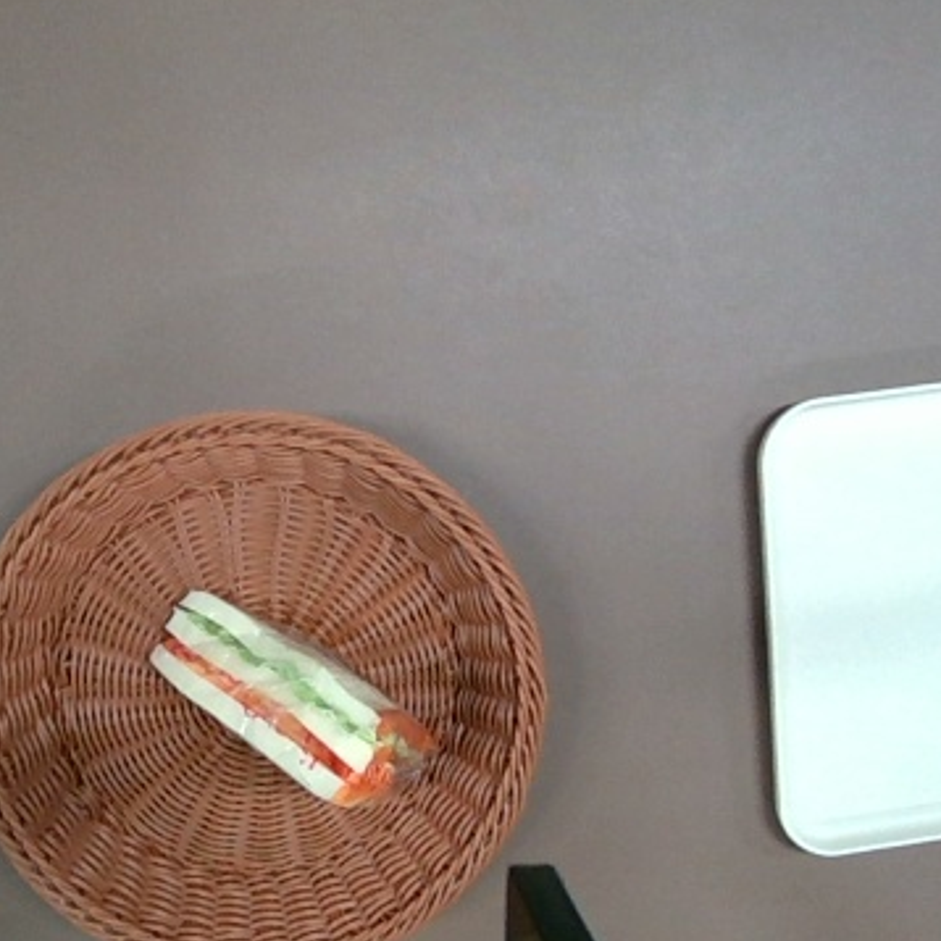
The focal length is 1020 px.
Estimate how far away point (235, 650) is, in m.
0.502
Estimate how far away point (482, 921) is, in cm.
59.5
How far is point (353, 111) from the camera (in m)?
0.519
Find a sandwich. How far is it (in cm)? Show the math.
Pixel: (295, 697)
Edge pixels: (253, 747), (322, 657)
Span in pixels = √((322 − 253)² + (747 − 657)²) = 113 px
Actual span ≈ 5.2 cm
Depth = focal length × actual span ÷ span in pixels = 1020 × 5.2 ÷ 113 = 46.9 cm
